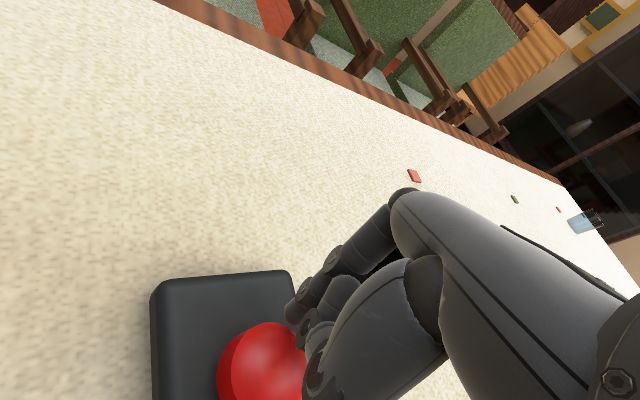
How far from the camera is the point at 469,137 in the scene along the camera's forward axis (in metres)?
0.89

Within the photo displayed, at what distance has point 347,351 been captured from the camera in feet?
0.29

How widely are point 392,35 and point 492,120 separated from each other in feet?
2.60

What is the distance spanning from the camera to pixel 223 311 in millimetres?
173

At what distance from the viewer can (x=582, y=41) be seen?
3.03m

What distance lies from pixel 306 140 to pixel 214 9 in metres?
0.23

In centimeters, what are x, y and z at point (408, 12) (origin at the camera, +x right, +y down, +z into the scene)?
(39.4, -83.4, 133.1)

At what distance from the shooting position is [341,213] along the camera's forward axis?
32.5 cm

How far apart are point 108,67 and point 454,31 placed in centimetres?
168.0

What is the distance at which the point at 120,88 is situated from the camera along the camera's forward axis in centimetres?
23.7

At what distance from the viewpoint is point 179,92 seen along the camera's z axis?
0.895 feet

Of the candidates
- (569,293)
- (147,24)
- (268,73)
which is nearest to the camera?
(569,293)

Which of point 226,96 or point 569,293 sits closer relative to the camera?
point 569,293

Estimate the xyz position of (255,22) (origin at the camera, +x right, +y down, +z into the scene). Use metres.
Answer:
(-0.219, -0.602, 1.015)

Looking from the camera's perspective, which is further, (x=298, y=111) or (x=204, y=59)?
(x=298, y=111)

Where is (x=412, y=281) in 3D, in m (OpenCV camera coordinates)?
(0.025, 0.022, 0.082)

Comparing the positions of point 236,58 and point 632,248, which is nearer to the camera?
point 236,58

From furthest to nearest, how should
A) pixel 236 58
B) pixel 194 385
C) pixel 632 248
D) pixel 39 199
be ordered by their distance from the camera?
pixel 632 248
pixel 236 58
pixel 39 199
pixel 194 385

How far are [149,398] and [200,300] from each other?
2.02 inches

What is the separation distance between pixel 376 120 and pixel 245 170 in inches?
12.29

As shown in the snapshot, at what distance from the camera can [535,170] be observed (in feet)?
4.32

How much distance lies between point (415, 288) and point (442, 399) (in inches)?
10.39

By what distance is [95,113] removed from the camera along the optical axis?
8.42 inches
